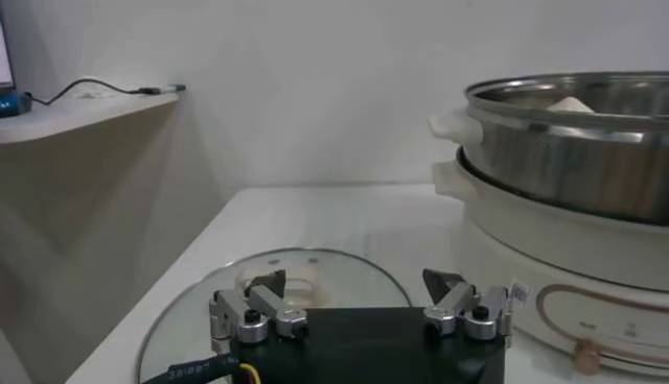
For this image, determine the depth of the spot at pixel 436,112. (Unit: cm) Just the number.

65.4

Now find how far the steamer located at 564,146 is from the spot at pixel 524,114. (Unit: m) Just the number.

0.039

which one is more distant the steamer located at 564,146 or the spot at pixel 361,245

spot at pixel 361,245

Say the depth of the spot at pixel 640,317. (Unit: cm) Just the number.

26.3

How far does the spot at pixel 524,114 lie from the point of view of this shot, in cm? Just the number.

26.8

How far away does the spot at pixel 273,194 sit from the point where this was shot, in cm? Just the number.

70.2

